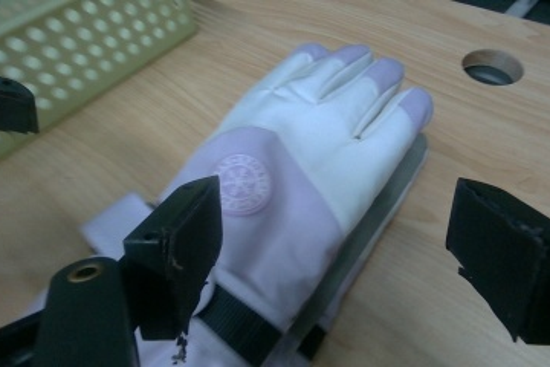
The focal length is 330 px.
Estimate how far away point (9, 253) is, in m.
0.223
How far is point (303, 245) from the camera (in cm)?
14.1
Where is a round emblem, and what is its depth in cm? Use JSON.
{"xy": [245, 179], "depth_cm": 14.8}
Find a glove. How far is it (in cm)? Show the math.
Position in the image: (306, 149)
Opposite edges: (198, 148), (339, 243)
Size in pixels = √((339 − 198)² + (243 − 148)²) = 170 px
Actual size ≈ 8.4 cm
Distance = focal length × actual size ÷ size in pixels = 330 × 8.4 ÷ 170 = 16.3 cm
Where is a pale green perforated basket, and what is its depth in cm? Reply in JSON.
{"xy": [64, 46], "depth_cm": 26.4}
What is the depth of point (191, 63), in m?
0.325
